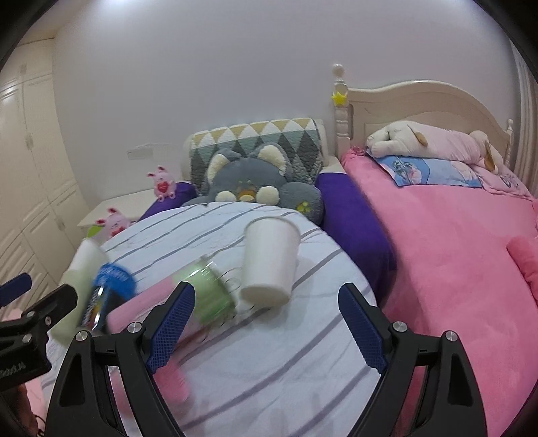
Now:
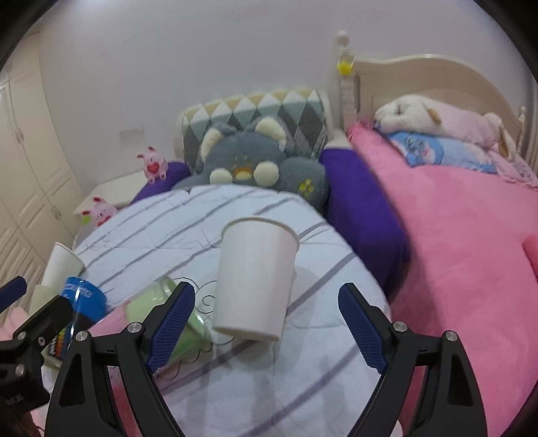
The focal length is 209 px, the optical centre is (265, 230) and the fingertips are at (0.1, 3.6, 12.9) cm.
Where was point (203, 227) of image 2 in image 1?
[223, 232]
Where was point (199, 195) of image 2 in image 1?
[216, 208]
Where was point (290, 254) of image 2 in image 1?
[295, 247]
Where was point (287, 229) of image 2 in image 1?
[294, 227]
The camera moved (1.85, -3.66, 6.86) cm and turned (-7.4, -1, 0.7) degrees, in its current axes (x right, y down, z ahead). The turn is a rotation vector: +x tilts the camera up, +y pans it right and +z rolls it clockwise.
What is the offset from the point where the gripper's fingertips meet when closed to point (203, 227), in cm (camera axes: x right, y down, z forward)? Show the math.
Same point in image 1: (223, 232)
Lens distortion: too large to triangulate
Estimated depth ≈ 27.3 cm
Right of the camera ≈ -8.3 cm
Down from the camera ≈ -0.4 cm
Offset = (right, down, depth) - fingertips = (-8.3, -0.4, 27.3) - (0.1, 3.6, 12.9) = (-8.4, -4.0, 14.4) cm
Between the fingers? no
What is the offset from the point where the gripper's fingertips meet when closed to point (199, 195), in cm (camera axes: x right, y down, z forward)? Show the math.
Same point in image 1: (216, 208)
Lens distortion: too large to triangulate
Estimated depth ≈ 33.7 cm
Right of the camera ≈ -11.1 cm
Down from the camera ≈ -5.9 cm
Offset = (right, down, depth) - fingertips = (-11.1, -5.9, 33.7) - (0.1, 3.6, 12.9) = (-11.2, -9.5, 20.8) cm
Between the fingers? no
